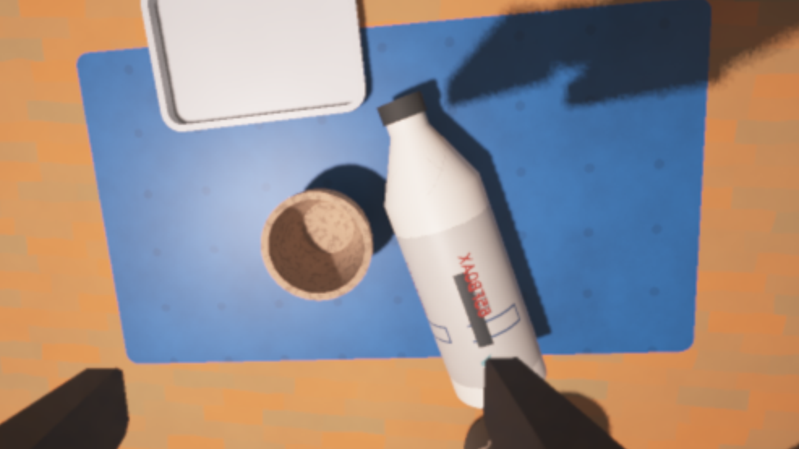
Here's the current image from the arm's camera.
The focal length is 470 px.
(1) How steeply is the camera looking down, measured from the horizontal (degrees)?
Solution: 76°.
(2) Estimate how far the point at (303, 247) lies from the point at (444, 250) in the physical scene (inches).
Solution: 4.5 in.
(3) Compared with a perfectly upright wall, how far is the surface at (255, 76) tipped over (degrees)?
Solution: 90°.
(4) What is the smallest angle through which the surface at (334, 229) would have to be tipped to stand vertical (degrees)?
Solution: 90°.
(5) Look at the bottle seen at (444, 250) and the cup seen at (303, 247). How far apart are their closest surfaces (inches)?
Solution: 0.6 in.
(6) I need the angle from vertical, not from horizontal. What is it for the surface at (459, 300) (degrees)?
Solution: 77°.
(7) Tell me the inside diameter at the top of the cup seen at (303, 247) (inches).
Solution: 2.5 in.
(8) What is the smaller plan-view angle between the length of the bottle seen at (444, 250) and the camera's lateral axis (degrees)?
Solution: 70°.
